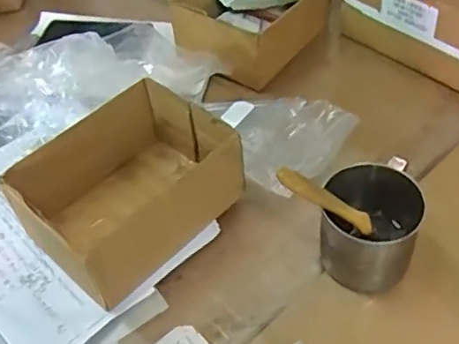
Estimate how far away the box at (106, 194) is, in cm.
57.8
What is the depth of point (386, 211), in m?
0.50
